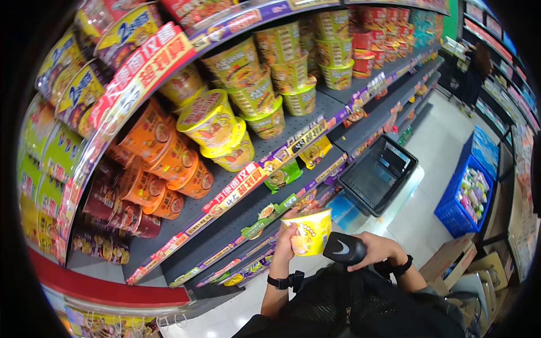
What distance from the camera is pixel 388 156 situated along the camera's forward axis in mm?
1014

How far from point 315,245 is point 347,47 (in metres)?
0.599

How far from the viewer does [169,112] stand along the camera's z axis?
1.425 ft

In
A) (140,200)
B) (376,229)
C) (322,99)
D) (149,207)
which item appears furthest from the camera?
(376,229)

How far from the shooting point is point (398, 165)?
97.0cm

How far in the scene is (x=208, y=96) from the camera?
38.5cm

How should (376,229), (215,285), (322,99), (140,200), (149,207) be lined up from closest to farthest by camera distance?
(140,200) → (149,207) → (322,99) → (376,229) → (215,285)

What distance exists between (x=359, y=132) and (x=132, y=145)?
93.9cm

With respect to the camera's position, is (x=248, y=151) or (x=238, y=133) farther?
(x=248, y=151)

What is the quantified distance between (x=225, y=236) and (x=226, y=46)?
71.7cm

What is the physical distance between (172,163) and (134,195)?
15.3 cm

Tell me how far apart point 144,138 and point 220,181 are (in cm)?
27.7

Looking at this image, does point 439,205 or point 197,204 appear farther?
point 439,205

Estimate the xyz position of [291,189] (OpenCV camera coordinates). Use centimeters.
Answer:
(4.5, 6.4, 76.4)

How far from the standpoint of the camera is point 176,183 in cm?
41.5

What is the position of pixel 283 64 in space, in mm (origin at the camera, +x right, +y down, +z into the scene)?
(6, -283, 377)

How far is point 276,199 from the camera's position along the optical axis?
76.0 cm

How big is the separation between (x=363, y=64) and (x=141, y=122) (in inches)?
28.88

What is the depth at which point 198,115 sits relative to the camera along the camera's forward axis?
34.9cm

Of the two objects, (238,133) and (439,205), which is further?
(439,205)

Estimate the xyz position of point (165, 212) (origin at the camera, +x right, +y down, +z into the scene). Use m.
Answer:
(-0.356, 0.115, 0.438)

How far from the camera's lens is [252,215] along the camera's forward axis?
2.385 feet

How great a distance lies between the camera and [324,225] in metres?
0.421
